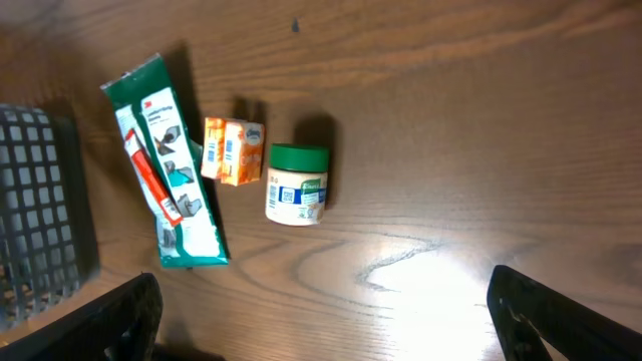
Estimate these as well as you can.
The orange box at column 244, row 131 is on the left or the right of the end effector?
left

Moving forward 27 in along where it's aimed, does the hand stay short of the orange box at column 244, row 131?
no

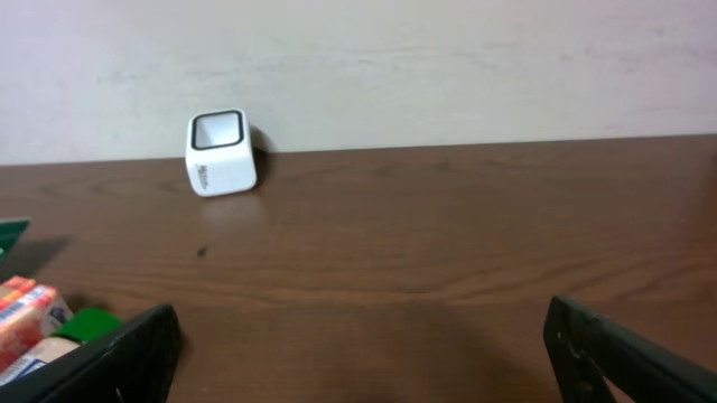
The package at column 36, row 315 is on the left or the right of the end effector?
left

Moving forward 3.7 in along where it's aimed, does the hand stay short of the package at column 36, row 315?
yes

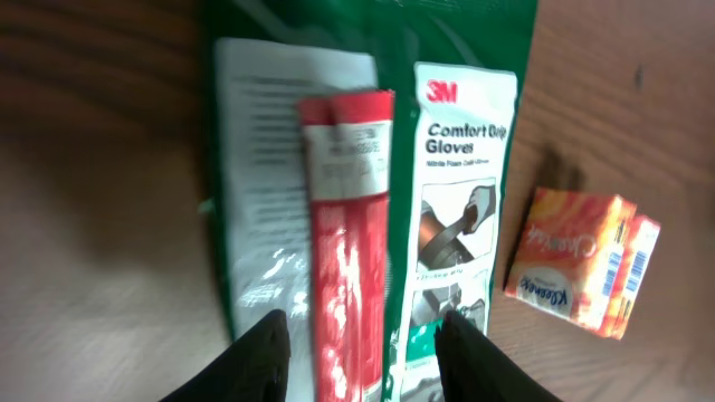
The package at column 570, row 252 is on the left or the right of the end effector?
right

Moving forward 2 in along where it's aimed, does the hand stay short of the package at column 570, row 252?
yes

